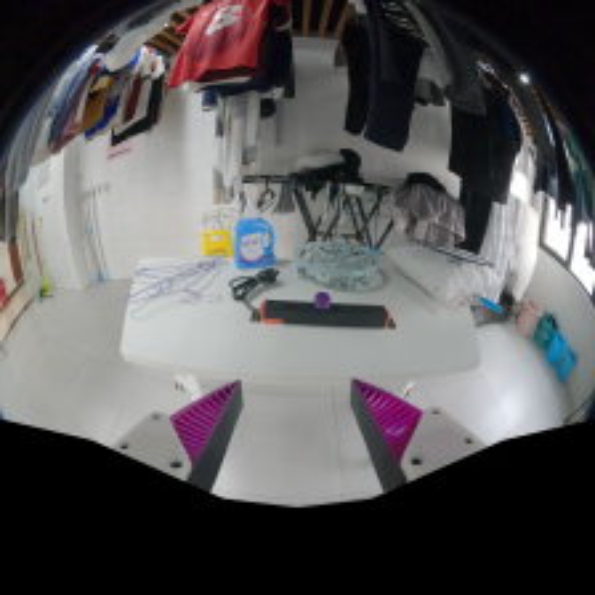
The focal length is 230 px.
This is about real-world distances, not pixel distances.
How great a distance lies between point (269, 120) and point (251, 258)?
4.461 feet

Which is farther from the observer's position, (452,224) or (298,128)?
(298,128)

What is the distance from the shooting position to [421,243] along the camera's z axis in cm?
85.1

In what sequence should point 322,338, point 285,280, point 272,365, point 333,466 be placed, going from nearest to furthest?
point 272,365, point 322,338, point 285,280, point 333,466

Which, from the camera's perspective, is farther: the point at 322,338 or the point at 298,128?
the point at 298,128

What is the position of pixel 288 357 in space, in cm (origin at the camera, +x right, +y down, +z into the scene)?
(-2.0, 12.8, 47.9)

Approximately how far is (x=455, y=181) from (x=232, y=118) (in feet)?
6.59

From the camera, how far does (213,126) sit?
143.6 cm

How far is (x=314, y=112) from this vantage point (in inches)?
54.96

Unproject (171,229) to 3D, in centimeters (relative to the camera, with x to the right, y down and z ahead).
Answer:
(-120.1, -63.4, 190.9)

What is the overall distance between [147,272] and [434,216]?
5.152ft

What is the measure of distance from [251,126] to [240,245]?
773 mm

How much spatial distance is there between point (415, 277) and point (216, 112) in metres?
1.33

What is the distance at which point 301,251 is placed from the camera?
88.1 cm

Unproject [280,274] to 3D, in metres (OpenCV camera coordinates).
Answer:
(-0.063, -0.077, 0.826)

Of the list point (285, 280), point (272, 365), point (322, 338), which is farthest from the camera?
point (285, 280)

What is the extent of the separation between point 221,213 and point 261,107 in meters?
0.84

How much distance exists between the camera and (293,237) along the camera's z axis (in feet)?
6.69

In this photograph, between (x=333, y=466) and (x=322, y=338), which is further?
(x=333, y=466)

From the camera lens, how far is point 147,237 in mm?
1932

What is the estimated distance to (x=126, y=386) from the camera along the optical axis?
1.16 metres

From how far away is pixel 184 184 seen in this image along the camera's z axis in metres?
1.70

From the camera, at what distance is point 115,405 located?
1007mm
